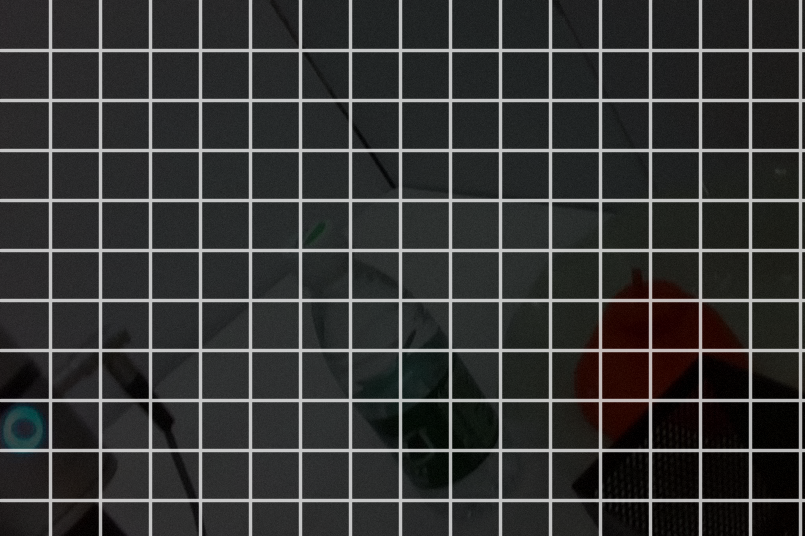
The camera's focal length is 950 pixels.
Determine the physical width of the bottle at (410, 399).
It's about 6.0 cm across.

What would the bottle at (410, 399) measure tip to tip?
18.2 cm end to end.

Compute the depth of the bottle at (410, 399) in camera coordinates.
The camera is 48.1 cm from the bottle at (410, 399).

